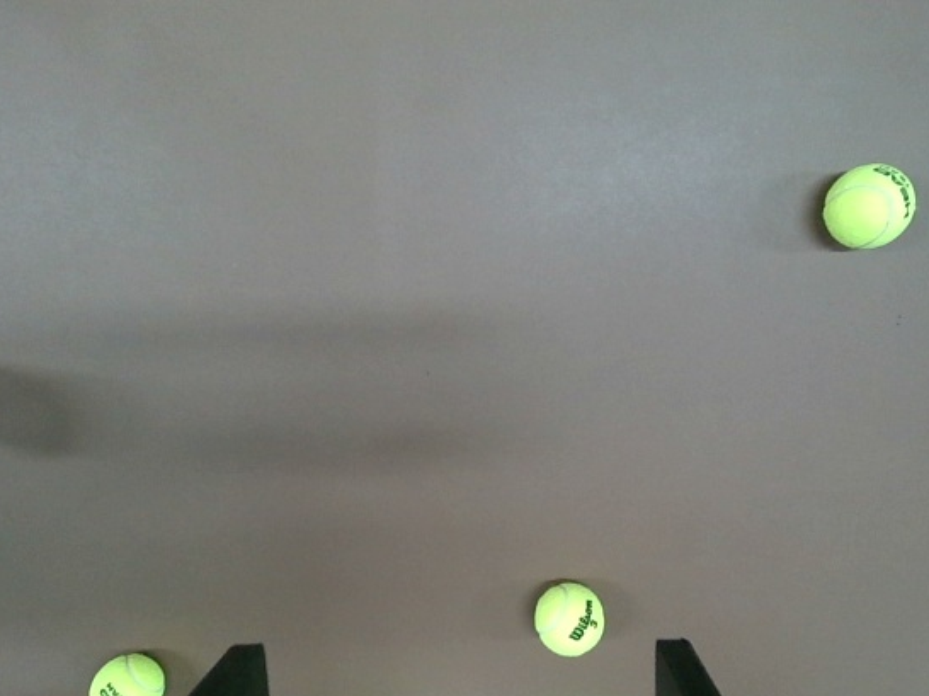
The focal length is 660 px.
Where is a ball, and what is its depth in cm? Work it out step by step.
Position in the image: (870, 205)
Edge pixels: (870, 164), (870, 247)
Size in pixels = 247 - 164 = 83 px
Actual size ~ 6.5 cm
Depth = focal length * actual size / size in pixels = 660 * 6.5 / 83 = 51.7 cm
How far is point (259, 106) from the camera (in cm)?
55.8
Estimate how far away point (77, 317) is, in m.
0.610
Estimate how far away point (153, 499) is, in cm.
65.8
